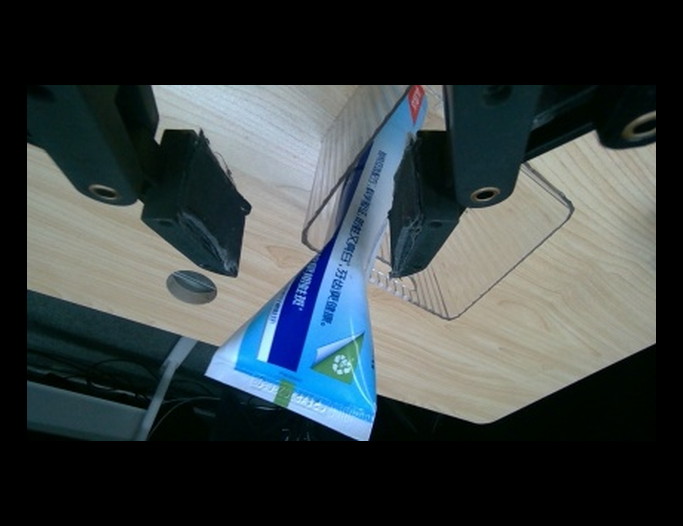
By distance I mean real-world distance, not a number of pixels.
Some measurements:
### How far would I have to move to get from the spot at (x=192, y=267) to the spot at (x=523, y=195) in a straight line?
28.4 centimeters.

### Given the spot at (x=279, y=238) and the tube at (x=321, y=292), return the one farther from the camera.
The spot at (x=279, y=238).

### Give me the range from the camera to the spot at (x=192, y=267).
31.2 centimeters.

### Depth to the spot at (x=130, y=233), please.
28.5 centimeters.

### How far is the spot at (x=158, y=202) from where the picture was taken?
7.0 centimeters.

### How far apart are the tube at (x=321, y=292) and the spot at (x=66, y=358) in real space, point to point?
192.3 centimeters.

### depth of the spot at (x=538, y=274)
33.3 centimeters.

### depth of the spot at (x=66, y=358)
148.4 centimeters.

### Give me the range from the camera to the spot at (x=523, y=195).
18.5 centimeters.

